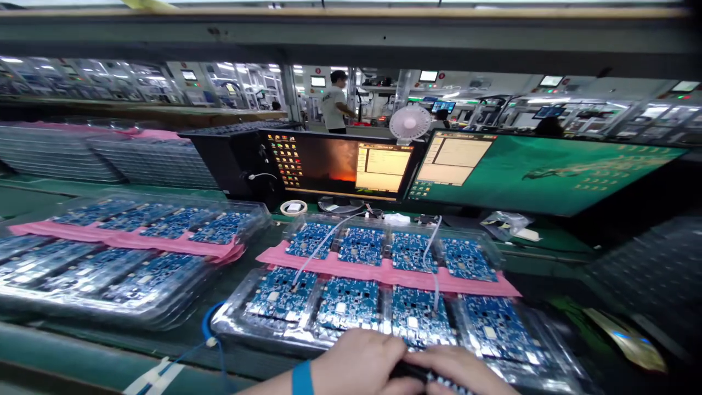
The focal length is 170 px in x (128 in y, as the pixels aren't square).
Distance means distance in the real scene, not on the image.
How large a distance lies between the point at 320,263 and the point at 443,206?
597mm

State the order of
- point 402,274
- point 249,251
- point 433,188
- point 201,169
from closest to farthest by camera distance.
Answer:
point 402,274, point 249,251, point 433,188, point 201,169

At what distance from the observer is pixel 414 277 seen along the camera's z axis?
0.390m

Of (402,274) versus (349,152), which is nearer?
(402,274)

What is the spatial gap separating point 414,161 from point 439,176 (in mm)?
103

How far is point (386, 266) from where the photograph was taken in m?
0.418

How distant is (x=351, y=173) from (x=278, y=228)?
34.7cm

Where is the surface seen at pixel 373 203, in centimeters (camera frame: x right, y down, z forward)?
(6.5, 3.4, 75.1)

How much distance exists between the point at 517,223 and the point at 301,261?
74.0cm

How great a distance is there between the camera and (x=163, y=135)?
2.624ft

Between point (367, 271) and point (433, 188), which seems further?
point (433, 188)

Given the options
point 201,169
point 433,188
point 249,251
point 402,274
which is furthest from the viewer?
point 201,169

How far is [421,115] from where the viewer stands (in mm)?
404

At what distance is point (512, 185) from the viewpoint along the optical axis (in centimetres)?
52.5

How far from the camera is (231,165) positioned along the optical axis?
50.5 centimetres

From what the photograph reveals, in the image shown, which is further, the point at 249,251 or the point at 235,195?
the point at 235,195

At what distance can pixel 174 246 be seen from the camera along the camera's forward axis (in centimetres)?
42.1

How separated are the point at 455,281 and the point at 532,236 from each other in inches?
18.09

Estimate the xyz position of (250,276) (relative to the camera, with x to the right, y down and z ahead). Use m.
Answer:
(-0.215, 0.212, 0.350)

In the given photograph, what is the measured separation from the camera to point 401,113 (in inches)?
15.91

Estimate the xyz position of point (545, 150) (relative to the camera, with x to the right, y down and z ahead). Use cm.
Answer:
(46.5, -15.3, 43.2)

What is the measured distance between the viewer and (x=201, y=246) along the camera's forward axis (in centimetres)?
41.9

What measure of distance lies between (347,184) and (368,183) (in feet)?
0.240
